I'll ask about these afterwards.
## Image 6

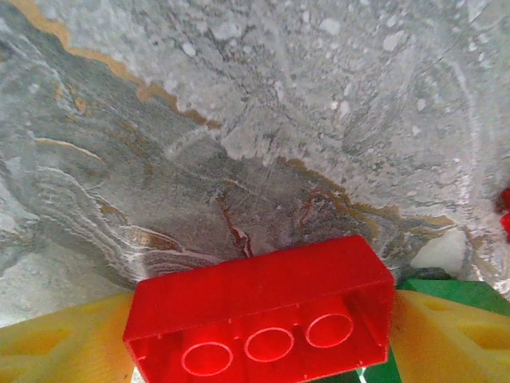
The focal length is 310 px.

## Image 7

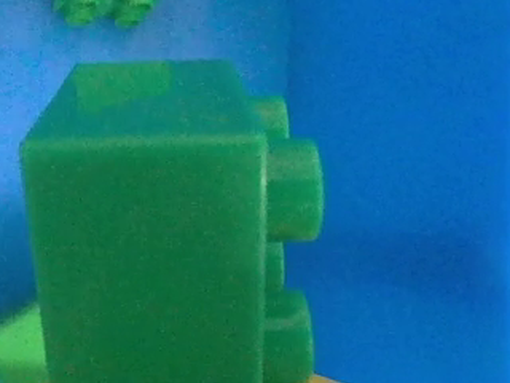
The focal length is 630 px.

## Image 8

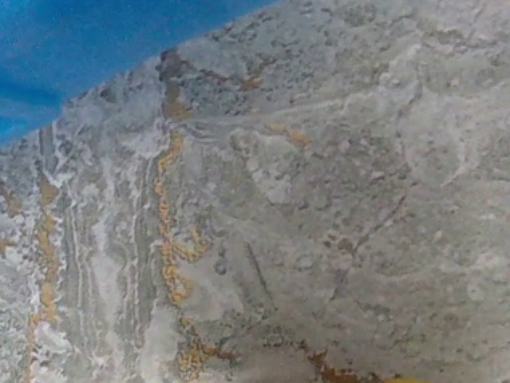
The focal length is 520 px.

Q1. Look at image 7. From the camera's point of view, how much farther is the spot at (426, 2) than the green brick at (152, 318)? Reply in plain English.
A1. 10.5 cm, approximately.

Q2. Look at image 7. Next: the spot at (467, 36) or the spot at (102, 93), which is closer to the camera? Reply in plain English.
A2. The spot at (102, 93) is the nearer one.

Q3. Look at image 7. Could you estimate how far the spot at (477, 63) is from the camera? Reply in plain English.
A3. About 14.1 cm.

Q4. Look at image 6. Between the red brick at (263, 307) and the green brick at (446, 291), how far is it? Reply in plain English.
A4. Close to 6.4 cm.

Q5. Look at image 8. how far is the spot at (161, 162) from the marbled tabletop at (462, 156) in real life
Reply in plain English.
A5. Roughly 5.6 cm.

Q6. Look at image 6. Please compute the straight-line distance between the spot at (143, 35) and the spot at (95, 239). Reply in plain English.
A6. They're about 5.2 cm apart.

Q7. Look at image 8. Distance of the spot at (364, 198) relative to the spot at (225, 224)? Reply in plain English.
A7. It's about 2.7 cm.

